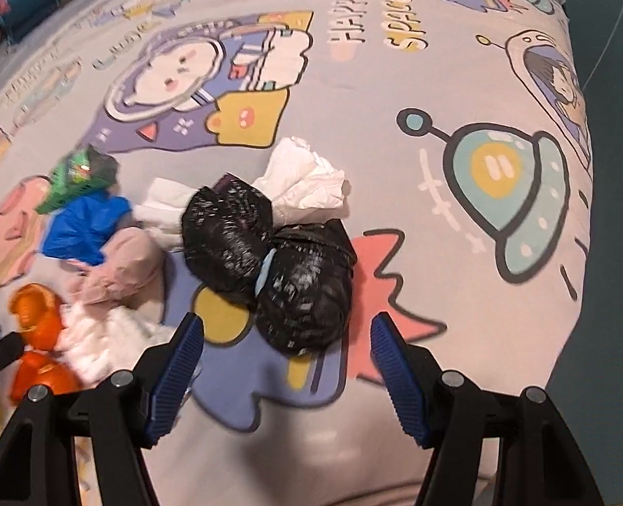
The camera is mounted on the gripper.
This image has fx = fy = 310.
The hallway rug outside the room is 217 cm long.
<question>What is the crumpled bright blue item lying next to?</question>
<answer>The crumpled blue item is next to a shiny green item and a pink bundle.</answer>
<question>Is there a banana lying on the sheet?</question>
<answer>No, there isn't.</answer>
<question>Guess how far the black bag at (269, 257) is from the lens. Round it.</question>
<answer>17 cm</answer>
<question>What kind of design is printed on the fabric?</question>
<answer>Cartoon space pictures</answer>
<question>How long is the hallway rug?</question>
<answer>The hallway rug is 217 cm long.</answer>
